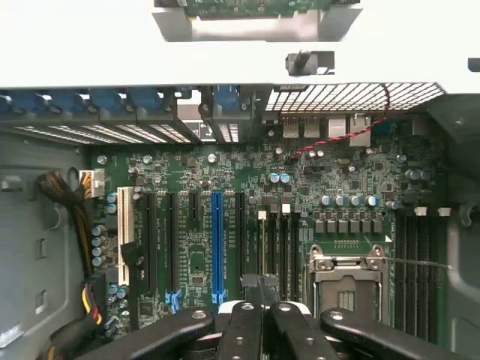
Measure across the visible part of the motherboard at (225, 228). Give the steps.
True span ≈ 31.1 cm
Edge pixels: (93, 227), (438, 232)
Span in pixels = √((438 − 93)² + (232 − 227)²) = 345 px
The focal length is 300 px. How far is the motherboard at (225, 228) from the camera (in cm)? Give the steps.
Depth = focal length × true span / span in pixels = 300 × 31.1 / 345 = 27.0 cm
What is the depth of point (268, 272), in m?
0.265
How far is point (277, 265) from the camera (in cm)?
26.6
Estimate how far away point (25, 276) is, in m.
0.196
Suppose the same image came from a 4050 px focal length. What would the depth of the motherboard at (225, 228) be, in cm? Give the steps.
Depth = focal length × true span / span in pixels = 4050 × 31.1 / 345 = 365.1 cm
